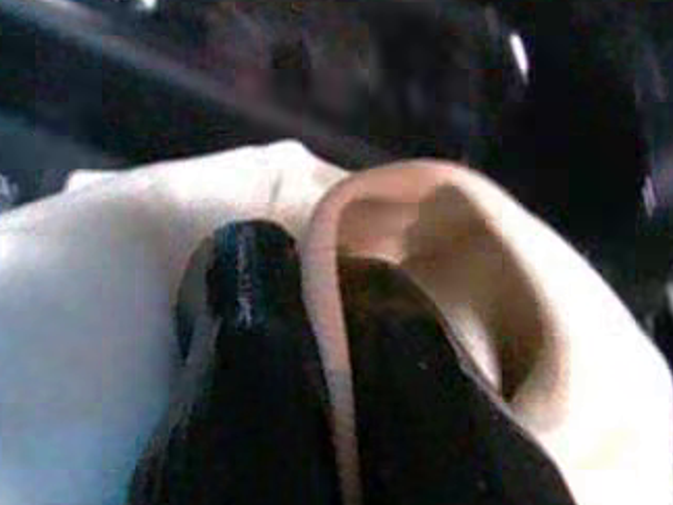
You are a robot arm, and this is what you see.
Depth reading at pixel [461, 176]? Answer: 9.8 cm
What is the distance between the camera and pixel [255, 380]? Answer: 6.5 cm
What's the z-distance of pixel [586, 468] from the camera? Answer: 9.1 cm
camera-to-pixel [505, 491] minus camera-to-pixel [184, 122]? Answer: -26.2 cm
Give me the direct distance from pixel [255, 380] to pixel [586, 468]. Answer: 4.2 cm
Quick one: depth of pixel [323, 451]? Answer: 6.4 cm
